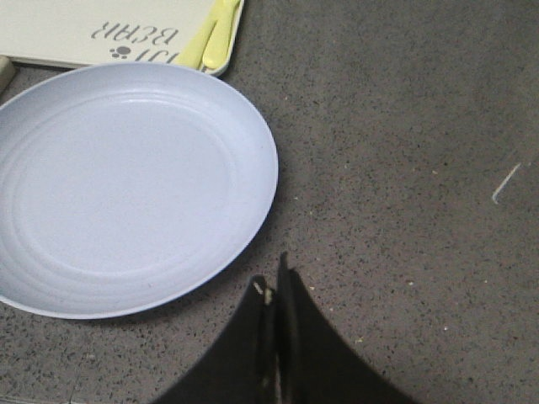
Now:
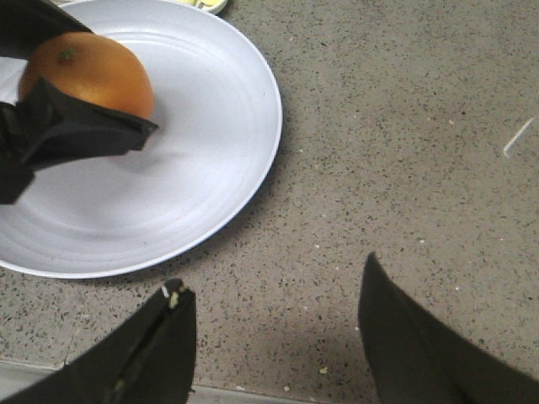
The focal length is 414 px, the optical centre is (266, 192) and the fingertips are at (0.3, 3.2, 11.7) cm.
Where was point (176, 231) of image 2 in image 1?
[179, 274]
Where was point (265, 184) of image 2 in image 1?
[263, 229]
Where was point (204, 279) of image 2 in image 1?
[204, 321]
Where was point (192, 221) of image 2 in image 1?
[193, 265]
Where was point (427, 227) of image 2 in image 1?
[415, 270]
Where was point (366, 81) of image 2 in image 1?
[355, 135]
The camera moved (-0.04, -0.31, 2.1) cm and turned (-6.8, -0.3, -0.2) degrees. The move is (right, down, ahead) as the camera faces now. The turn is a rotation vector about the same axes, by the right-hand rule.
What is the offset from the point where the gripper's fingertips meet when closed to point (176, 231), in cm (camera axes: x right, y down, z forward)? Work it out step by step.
Same point in image 1: (179, 274)
Lens distortion: small
With the camera's turn undone = (179, 274) rotated by (6.8, 0.3, 0.2) degrees = (182, 224)
Parallax in y = 224 - 231 = -7 px, too small to triangulate
Estimated depth ~ 25.6 cm
Right of the camera = (x - centre x) * depth / focal length = (176 - 266) * 25.6 / 414 = -5.6 cm
Down from the camera = (y - centre y) * depth / focal length = (231 - 192) * 25.6 / 414 = 2.4 cm
Offset = (right, down, depth) - fingertips = (-5.6, 2.4, 25.6) - (0.3, 3.2, 11.7) = (-5.9, -0.8, 13.9) cm
Between the fingers? no
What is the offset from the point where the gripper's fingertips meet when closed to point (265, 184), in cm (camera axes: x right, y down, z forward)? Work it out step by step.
Same point in image 1: (263, 229)
Lens distortion: small
With the camera's turn undone = (263, 229) rotated by (6.8, 0.3, 0.2) degrees = (265, 180)
Parallax in y = 180 - 184 = -4 px, too small to triangulate
Estimated depth ~ 28.7 cm
Right of the camera = (x - centre x) * depth / focal length = (265 - 266) * 28.7 / 414 = -0.1 cm
Down from the camera = (y - centre y) * depth / focal length = (184 - 192) * 28.7 / 414 = -0.6 cm
Offset = (right, down, depth) - fingertips = (-0.1, -0.6, 28.7) - (0.3, 3.2, 11.7) = (-0.4, -3.8, 17.0) cm
Between the fingers? no
